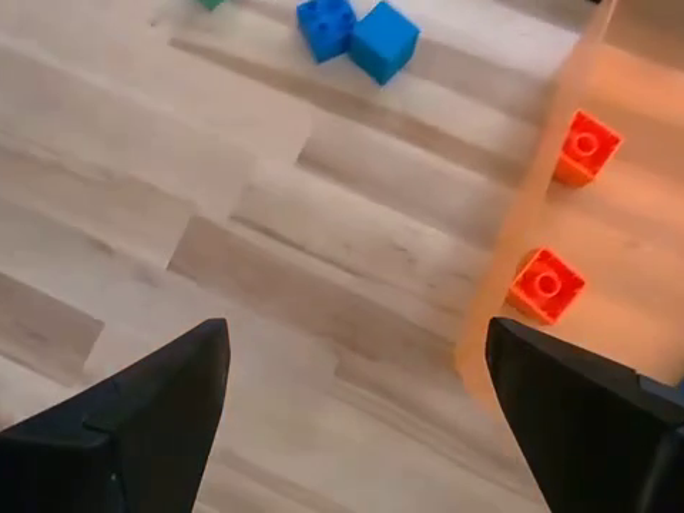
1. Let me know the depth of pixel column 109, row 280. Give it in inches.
approximately 10.8 in
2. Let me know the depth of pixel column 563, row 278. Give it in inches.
approximately 10.3 in
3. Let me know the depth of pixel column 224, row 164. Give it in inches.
approximately 11.3 in
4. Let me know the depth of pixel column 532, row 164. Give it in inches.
approximately 11.6 in
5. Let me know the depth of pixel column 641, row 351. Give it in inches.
approximately 10.9 in
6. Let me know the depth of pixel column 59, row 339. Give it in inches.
approximately 10.5 in
